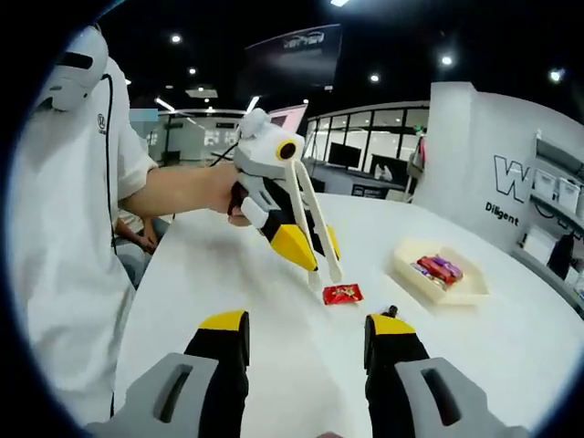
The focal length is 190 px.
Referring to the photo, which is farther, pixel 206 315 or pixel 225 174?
pixel 225 174

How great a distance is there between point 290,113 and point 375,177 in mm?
1902

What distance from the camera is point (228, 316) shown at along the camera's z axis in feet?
0.295

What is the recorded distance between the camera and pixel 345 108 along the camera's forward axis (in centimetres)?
409.1

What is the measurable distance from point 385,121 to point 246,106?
3.646 m

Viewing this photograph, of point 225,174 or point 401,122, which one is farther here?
point 401,122

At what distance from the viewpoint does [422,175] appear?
7.319 ft

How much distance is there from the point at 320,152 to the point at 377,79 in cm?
265.1

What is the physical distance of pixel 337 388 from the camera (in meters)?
0.113

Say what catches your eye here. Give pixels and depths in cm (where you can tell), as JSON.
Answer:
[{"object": "cream tray", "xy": [456, 297], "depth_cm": 19.7}, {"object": "white shirt", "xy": [63, 228]}, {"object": "red-wrapped candy", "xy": [343, 292], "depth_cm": 21.9}]

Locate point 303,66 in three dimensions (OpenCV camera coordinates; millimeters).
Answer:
(1, -664, 586)

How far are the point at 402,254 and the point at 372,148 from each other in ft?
13.823

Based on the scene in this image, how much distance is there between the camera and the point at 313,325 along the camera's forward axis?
0.585 feet

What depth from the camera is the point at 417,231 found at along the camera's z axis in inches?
21.03

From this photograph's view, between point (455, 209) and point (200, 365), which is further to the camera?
point (455, 209)

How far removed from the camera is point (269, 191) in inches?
8.39

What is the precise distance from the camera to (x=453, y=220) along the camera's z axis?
6.169 ft

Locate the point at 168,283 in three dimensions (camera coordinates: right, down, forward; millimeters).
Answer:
(-163, 67, 185)
